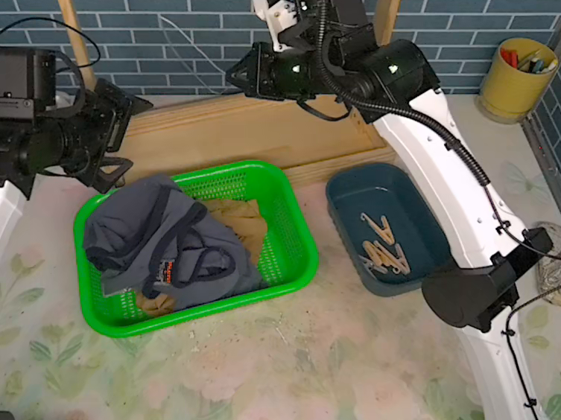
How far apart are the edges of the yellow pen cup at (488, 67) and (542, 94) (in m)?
0.131
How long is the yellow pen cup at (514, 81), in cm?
18.5
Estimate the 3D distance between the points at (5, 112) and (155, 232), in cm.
35.9
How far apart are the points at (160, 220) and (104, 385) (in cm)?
26.7
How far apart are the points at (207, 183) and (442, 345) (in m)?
0.477
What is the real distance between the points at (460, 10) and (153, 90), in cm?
67.7
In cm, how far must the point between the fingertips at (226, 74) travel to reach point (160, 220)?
26.3
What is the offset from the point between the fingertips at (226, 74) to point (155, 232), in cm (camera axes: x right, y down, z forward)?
-11.2, 23.1, 8.3
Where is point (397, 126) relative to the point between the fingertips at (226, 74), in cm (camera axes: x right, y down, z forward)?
17.8, 8.1, -21.5
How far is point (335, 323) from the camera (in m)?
0.915
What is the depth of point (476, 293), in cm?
53.7
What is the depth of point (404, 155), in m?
0.560
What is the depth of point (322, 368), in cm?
86.3
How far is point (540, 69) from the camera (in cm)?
111.8
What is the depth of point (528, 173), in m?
1.113
